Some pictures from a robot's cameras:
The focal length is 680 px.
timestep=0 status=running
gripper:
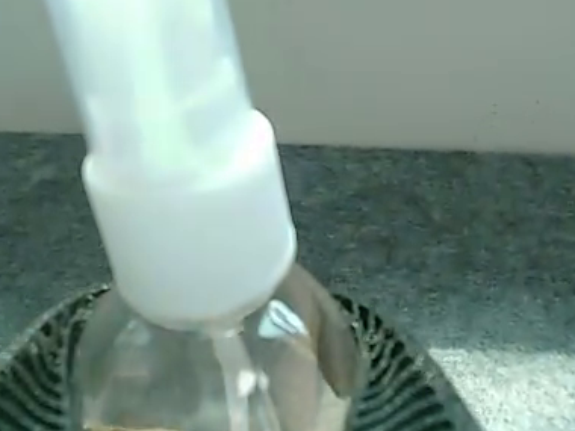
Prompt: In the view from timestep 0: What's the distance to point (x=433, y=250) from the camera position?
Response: Point (x=433, y=250) sits about 0.261 metres away.

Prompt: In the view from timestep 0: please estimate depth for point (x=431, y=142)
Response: Estimated at 0.311 metres.

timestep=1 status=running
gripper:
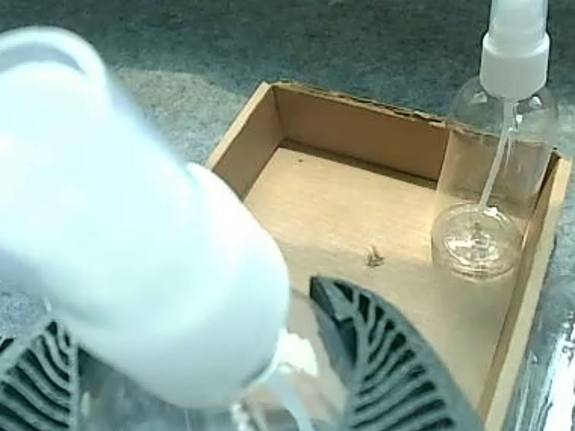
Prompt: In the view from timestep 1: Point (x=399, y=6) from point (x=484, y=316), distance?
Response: Straight line: 0.229 metres.

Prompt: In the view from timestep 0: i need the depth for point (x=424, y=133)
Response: Roughly 0.308 metres from the viewpoint.

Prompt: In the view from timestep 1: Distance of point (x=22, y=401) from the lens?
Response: Around 0.091 metres.

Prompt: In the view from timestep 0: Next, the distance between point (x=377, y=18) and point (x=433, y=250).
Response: Around 0.095 metres, point to point.

